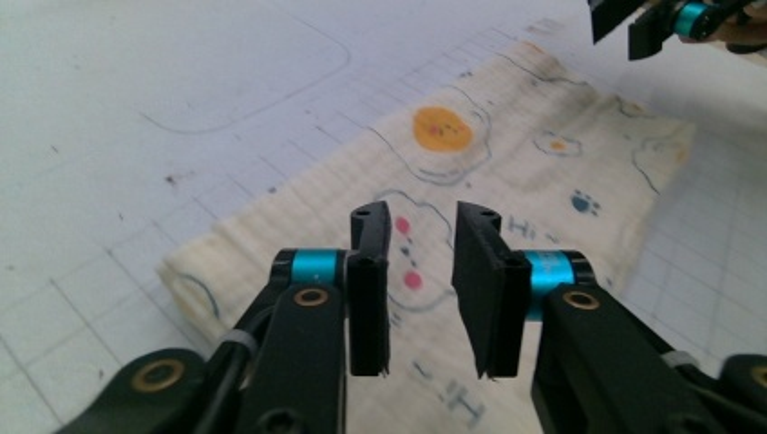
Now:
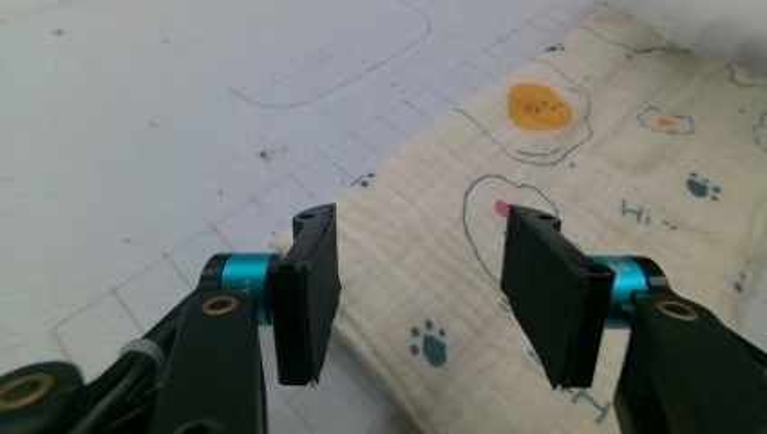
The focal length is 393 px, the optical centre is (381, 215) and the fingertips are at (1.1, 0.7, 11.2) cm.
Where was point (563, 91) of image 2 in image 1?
[466, 115]
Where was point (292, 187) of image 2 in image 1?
[196, 210]
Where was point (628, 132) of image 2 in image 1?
[523, 155]
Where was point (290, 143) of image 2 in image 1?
[198, 168]
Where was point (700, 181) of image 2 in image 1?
[584, 198]
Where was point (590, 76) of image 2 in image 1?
[494, 101]
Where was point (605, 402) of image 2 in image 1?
[478, 406]
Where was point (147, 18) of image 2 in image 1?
[60, 45]
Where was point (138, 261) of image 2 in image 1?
[20, 288]
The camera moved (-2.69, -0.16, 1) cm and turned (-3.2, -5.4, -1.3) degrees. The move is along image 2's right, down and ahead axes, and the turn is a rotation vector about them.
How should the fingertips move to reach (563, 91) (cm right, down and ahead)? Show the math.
In image 1: (466, 115)
Lens distortion: small
With the camera's turn undone = (466, 115) rotated by (3.2, 5.4, 1.3) degrees = (510, 91)
Shift in x = 510 − 563 = -53 px
Pixels from centre = 510 − 381 = 129 px
Depth = (focal length × move right − pixels from centre × move ahead) ÷ shift = (393 × (-2.69) − 129 × 1) ÷ (-53) = (-1057.17 − 129) ÷ (-53) = -1186.17 ÷ (-53) = 22.4 cm
Right of the camera = (x − centre x) × depth ÷ focal length = (563 − 381) × 22.4 ÷ 393 = 10.4 cm
Down from the camera = (y − centre y) × depth ÷ focal length = (91 − 215) × 22.4 ÷ 393 = -7.1 cm
From the fingertips = (right, down, depth) − fingertips = (10.4, -7.1, 22.4) − (1.1, 0.7, 11.2) = (9.3, -7.8, 11.2) cm
Would the fingertips close on that exact spot? no
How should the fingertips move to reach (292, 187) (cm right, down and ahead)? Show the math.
In image 1: (196, 210)
Lens distortion: small
With the camera's turn undone = (196, 210) rotated by (3.2, 5.4, 1.3) degrees = (239, 185)
Shift in x = 239 − 292 = -53 px
Pixels from centre = 239 − 381 = -142 px
Depth = (focal length × move right − pixels from centre × move ahead) ÷ shift = (393 × (-2.69) − (-142) × 1) ÷ (-53) = (-1057.17 − (-142)) ÷ (-53) = -915.17 ÷ (-53) = 17.3 cm
Right of the camera = (x − centre x) × depth ÷ focal length = (292 − 381) × 17.3 ÷ 393 = -3.9 cm
Down from the camera = (y − centre y) × depth ÷ focal length = (187 − 215) × 17.3 ÷ 393 = -1.2 cm
From the fingertips = (right, down, depth) − fingertips = (-3.9, -1.2, 17.3) − (1.1, 0.7, 11.2) = (-5.0, -1.9, 6.1) cm
Would the fingertips close on that exact spot? no
